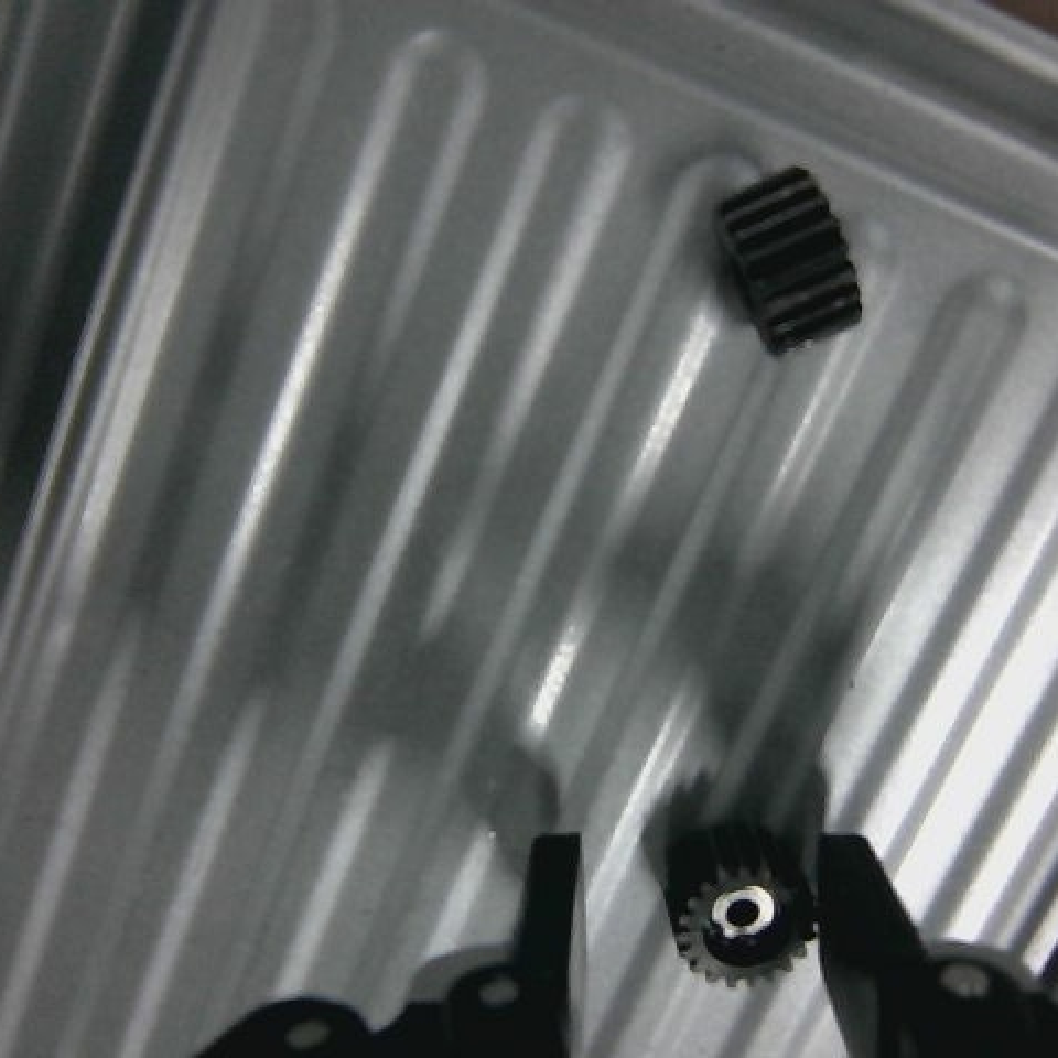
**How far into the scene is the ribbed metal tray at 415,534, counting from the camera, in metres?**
0.15m.

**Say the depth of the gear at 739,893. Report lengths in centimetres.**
The depth is 15cm.

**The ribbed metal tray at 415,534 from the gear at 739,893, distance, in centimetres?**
About 7cm apart.

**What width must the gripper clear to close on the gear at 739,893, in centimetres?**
Roughly 2cm.

